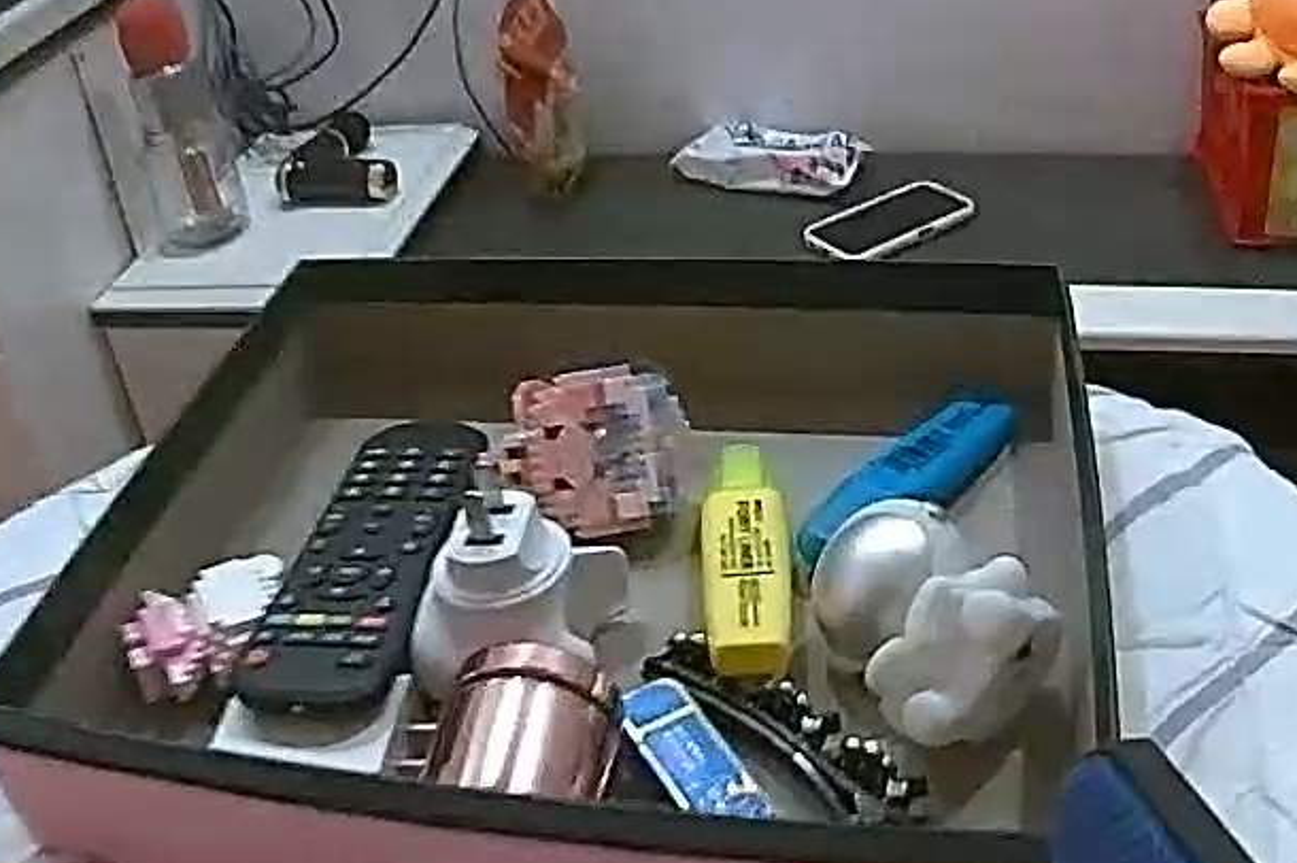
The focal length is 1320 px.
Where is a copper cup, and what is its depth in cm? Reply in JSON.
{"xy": [524, 721], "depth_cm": 30.3}
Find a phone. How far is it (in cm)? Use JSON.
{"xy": [889, 215], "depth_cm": 122.1}
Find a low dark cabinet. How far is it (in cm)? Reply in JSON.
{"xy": [1161, 222], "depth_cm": 114.3}
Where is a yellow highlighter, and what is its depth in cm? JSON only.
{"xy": [747, 562], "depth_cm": 36.3}
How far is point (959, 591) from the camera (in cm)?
30.0
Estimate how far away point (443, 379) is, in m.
0.488
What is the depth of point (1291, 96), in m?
0.988
